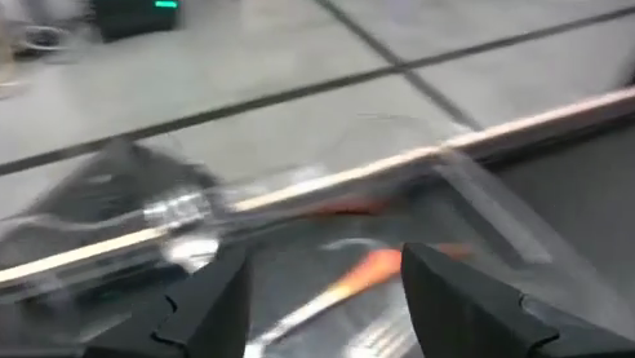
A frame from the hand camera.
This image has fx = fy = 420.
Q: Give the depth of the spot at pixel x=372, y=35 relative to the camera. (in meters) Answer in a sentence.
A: Relative to the camera, the spot at pixel x=372, y=35 sits at a depth of 2.286m.
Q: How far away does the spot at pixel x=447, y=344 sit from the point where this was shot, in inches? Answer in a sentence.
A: Relative to the camera, the spot at pixel x=447, y=344 sits at a depth of 3.3in.
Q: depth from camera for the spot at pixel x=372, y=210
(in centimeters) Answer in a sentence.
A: The distance from the camera to the spot at pixel x=372, y=210 is 34.5cm.
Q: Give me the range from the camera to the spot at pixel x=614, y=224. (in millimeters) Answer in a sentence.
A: The distance from the camera to the spot at pixel x=614, y=224 is 350mm.
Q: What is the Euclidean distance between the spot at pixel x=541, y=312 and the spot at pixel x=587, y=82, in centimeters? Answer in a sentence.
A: The spot at pixel x=541, y=312 and the spot at pixel x=587, y=82 sit about 237.3cm from each other.
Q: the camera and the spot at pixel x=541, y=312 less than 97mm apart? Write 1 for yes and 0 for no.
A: 1
